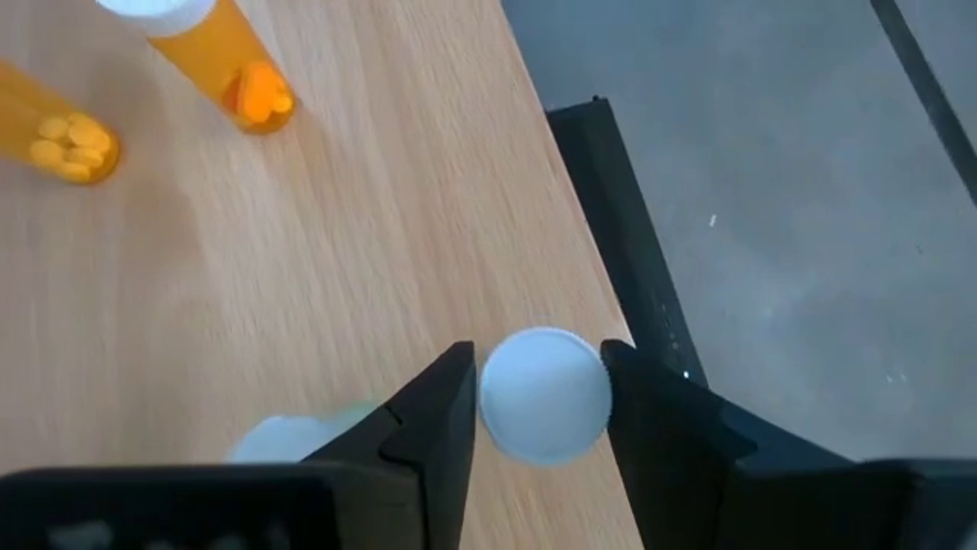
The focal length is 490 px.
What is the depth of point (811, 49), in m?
1.309
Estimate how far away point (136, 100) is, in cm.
16.3
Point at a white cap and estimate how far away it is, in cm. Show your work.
Location: (544, 391)
Edge pixels: (545, 327), (545, 465)
Apparent size = 465 - 327 = 138 px
Actual size ~ 2.6 cm
Depth = focal length * actual size / apparent size = 490 * 2.6 / 138 = 9.2 cm
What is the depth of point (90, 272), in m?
0.154
